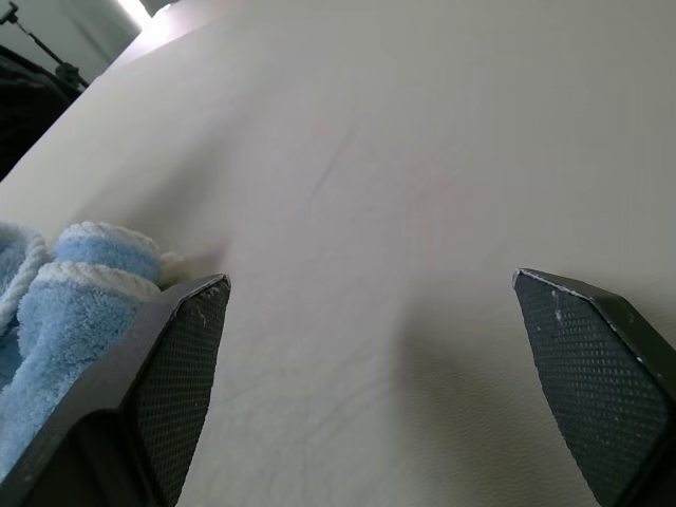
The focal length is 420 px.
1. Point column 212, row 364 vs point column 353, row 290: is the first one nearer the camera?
Yes
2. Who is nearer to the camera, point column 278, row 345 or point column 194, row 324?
Point column 194, row 324
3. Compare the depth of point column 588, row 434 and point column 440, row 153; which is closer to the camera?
Point column 588, row 434
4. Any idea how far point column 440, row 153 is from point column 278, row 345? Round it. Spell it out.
Nine centimetres
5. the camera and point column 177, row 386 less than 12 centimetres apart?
Yes
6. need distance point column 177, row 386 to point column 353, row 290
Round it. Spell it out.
Eight centimetres
